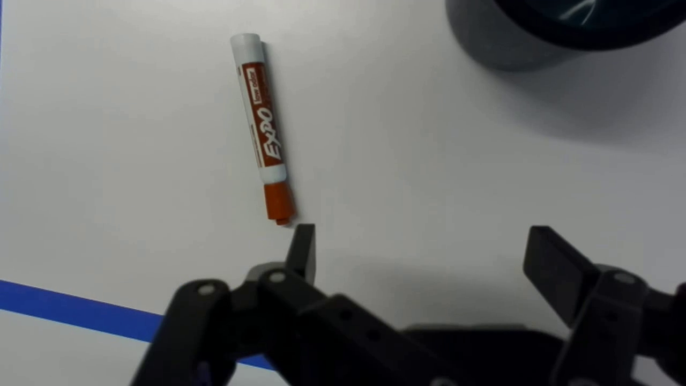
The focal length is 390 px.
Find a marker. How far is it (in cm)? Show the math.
Position in the image: (260, 123)
Endpoints: (245, 33), (283, 225)
Size in the image = sqrt((283 - 245)**2 + (225 - 33)**2) = 196 px
Actual size ~ 12.2 cm
Depth = focal length * actual size / size in the image = 390 * 12.2 / 196 = 24.3 cm
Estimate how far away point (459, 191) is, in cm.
25.5
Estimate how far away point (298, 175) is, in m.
0.263
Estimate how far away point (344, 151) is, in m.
0.257
